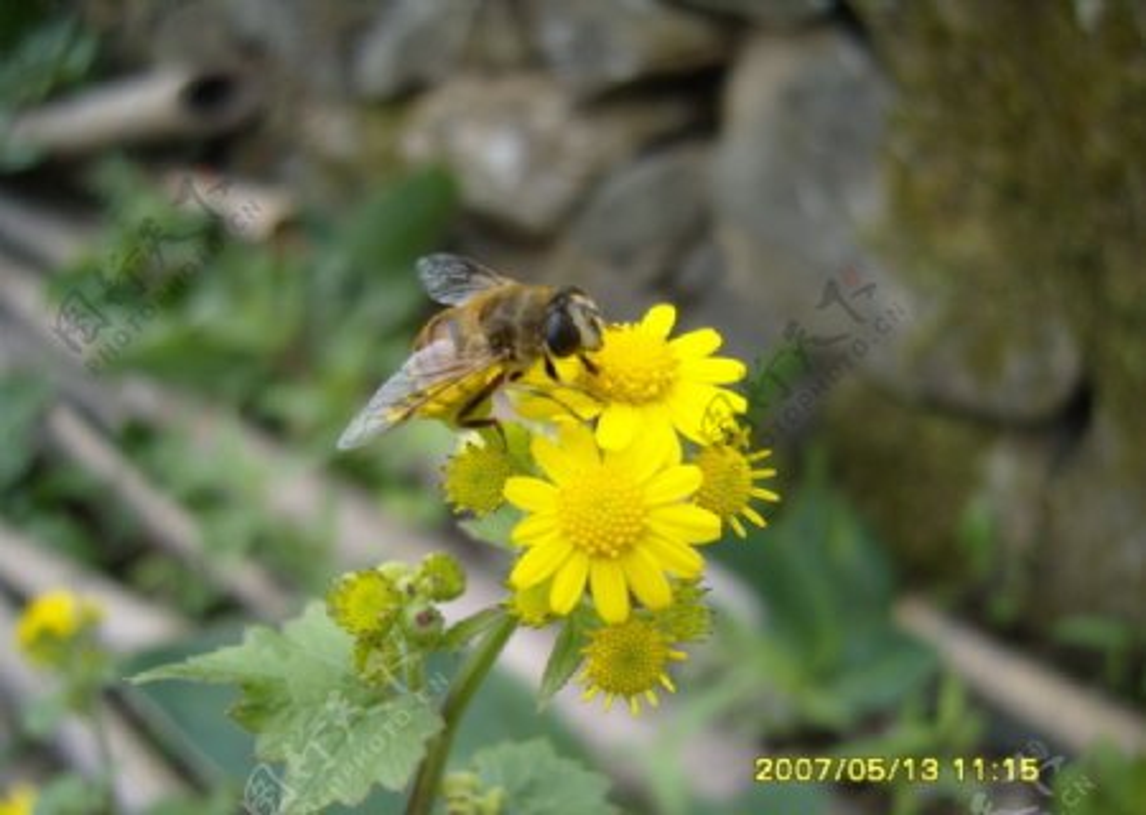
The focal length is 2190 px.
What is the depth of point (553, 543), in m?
0.126
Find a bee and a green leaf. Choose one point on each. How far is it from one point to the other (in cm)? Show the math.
Bee: pixel (477, 345), depth ≈ 14.3 cm
Green leaf: pixel (273, 658), depth ≈ 13.7 cm
Gap in the image plane ≈ 2.3 cm
Depth gap = 14.3 − 13.7 = 0.6 cm
Straight-line distance = √(gap in the image plane² + depth gap²) = √(2.3² + 0.6²) = 2.4 cm
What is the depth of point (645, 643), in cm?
12.7
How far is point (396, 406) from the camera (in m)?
0.139
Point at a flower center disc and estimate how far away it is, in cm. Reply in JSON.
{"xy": [602, 513], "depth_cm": 12.5}
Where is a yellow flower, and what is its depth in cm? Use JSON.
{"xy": [607, 523], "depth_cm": 12.4}
